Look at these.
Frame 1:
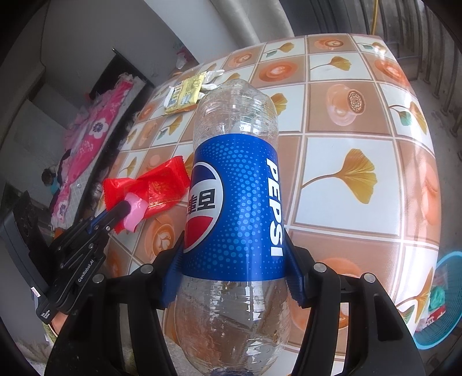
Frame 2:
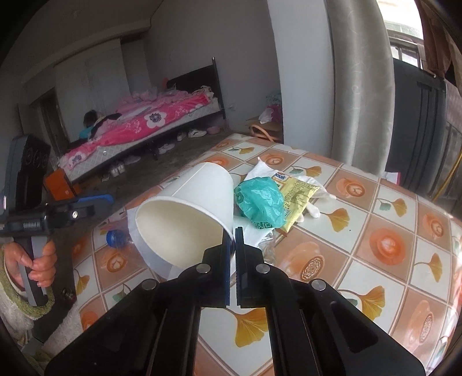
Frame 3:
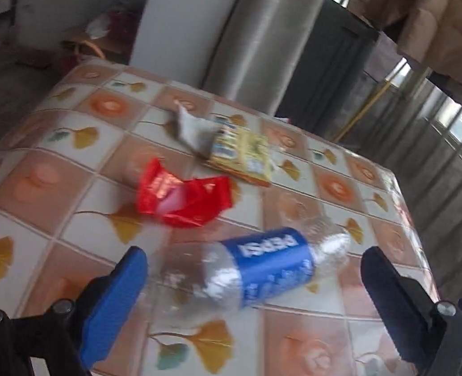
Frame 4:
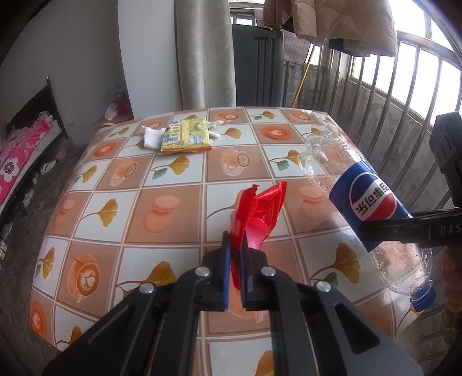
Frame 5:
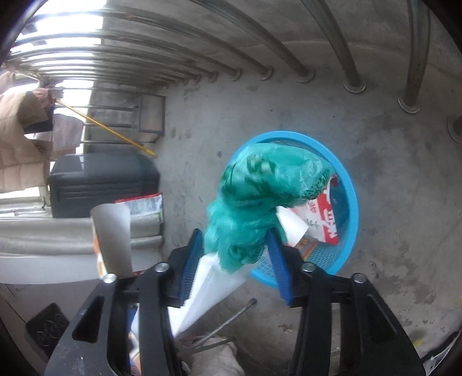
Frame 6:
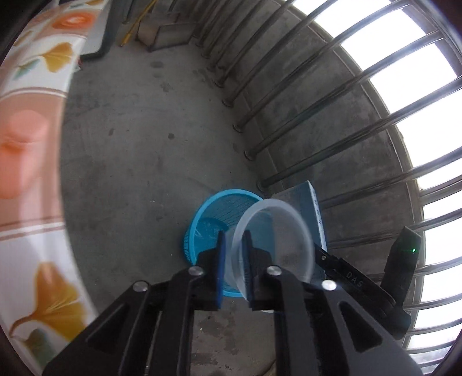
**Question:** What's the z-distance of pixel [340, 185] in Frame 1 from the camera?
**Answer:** 13.8 cm

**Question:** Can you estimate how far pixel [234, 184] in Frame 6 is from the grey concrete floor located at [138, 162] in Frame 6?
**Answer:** 39.1 cm

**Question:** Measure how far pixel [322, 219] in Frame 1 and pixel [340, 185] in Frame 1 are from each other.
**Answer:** 3.6 cm

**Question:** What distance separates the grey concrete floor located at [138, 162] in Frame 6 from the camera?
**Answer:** 55.3 cm

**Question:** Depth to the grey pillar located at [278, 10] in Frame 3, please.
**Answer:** 76.8 cm

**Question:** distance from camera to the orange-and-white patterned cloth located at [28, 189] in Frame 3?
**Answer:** 22.9 cm

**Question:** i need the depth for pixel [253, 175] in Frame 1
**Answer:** 9.7 cm

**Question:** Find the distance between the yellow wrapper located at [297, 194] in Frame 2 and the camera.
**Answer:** 25.1 cm

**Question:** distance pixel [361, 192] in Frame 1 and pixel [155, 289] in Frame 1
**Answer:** 16.6 cm

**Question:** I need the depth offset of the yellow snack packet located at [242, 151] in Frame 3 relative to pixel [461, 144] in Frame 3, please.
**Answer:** -58.5 cm

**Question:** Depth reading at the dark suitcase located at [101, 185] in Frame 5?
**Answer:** 87.3 cm

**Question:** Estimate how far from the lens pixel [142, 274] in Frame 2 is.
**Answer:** 20.4 cm

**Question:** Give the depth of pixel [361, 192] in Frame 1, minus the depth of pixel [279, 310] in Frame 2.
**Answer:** 7.4 cm

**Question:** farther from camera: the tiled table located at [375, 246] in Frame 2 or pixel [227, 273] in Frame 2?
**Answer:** the tiled table located at [375, 246] in Frame 2

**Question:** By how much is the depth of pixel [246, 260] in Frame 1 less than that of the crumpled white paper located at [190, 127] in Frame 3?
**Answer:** 34.6 cm

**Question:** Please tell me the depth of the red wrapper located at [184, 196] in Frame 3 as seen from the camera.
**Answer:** 27.0 cm

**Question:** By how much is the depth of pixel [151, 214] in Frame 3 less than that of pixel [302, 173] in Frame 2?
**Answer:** 6.5 cm

